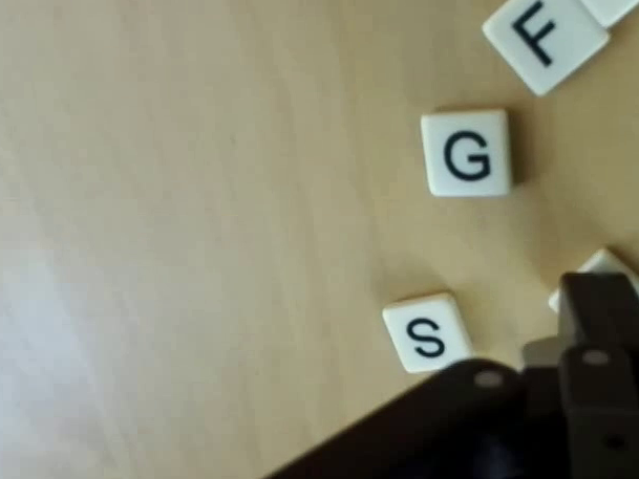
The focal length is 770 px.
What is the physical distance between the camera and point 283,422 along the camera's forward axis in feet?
0.74

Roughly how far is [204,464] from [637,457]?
0.18 meters

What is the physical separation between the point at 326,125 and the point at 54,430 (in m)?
0.15

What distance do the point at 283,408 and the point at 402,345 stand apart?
4.8cm

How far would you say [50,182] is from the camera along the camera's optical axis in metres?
0.22

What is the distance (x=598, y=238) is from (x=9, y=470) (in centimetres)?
21.9

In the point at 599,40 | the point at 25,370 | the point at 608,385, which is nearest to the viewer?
the point at 608,385

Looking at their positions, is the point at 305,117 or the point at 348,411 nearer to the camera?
the point at 305,117

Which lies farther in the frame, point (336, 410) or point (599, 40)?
point (336, 410)

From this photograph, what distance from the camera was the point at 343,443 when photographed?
106mm

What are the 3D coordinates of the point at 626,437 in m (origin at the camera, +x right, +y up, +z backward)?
(0.039, -0.025, -0.093)

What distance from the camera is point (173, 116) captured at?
0.643ft

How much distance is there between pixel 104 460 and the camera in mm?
263

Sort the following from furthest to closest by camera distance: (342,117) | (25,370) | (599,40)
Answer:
1. (25,370)
2. (342,117)
3. (599,40)

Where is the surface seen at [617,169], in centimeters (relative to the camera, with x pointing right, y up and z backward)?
(6.2, 1.5, -15.4)

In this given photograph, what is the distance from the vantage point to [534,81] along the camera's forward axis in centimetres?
14.9

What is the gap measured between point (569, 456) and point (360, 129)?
101 mm

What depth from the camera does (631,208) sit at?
6.14 inches

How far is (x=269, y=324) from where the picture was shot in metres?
0.21

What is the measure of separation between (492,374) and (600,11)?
72 mm

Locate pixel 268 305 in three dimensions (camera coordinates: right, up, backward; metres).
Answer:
(-0.013, -0.017, -0.209)

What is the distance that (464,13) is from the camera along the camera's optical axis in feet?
0.51

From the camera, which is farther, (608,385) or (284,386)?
(284,386)
